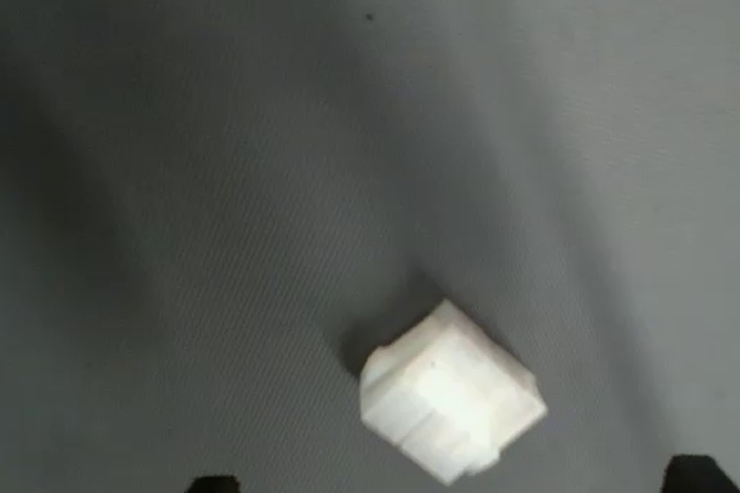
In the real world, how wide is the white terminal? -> about 2.8 centimeters
